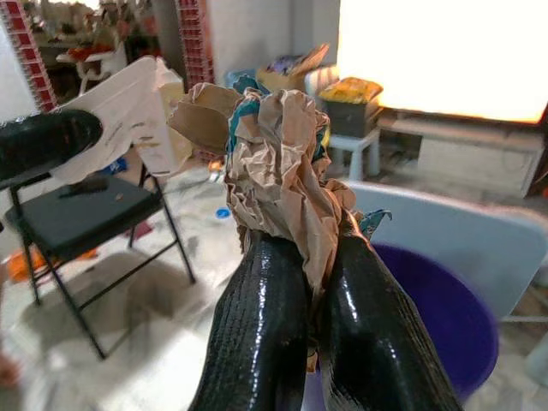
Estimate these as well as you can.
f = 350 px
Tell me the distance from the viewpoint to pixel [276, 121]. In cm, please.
8.5
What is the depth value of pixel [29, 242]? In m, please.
0.940
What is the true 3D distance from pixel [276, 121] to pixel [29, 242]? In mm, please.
1083
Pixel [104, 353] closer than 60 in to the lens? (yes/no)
yes
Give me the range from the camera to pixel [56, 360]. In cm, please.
107.9
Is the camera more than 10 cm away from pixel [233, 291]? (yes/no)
no
